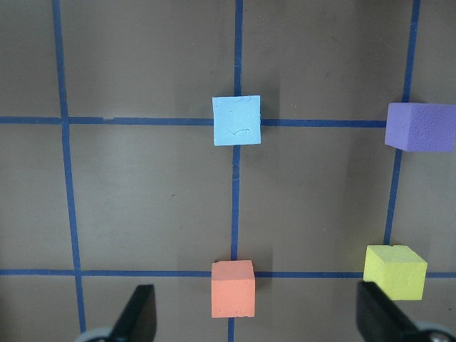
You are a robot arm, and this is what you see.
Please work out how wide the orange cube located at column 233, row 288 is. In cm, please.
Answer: 6.2 cm
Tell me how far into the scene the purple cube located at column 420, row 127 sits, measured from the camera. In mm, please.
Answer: 415 mm
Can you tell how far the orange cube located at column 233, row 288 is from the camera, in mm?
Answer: 466 mm
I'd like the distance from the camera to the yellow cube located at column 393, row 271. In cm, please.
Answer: 46.2 cm
